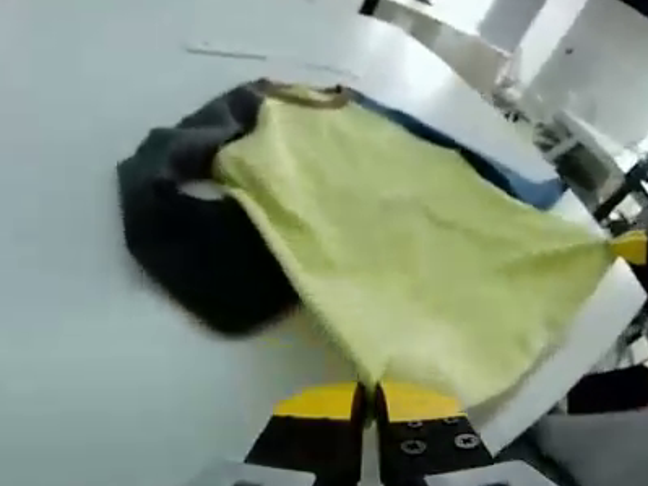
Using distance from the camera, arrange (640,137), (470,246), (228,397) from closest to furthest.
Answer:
(228,397)
(470,246)
(640,137)

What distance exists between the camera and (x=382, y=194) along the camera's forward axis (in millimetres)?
320

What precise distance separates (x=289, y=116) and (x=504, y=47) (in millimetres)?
4088

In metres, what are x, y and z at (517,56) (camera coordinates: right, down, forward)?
(1.973, -1.982, 2.818)

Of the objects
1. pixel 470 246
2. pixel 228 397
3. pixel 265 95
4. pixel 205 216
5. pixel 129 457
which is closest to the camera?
pixel 129 457

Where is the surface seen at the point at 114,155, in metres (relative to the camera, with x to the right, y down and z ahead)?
(-0.192, -0.077, 0.263)

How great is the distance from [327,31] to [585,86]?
4.328 metres

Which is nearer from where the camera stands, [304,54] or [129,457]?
[129,457]

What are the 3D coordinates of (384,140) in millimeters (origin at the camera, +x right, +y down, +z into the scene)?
(70, -123, 396)

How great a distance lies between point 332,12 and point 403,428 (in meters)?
1.089

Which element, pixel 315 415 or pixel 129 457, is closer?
pixel 315 415

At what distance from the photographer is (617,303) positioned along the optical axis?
37.4 cm

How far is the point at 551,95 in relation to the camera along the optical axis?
3545mm

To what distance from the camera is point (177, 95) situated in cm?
34.8

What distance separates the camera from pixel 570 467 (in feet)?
0.491

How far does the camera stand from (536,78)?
11.317 ft

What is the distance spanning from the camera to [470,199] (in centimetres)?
35.7

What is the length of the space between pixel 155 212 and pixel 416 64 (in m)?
0.760

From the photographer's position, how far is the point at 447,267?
0.275 meters

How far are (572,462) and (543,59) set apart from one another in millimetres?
4601

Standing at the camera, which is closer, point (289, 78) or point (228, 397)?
point (228, 397)

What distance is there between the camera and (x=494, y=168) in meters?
0.445

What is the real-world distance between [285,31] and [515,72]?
11.094 feet
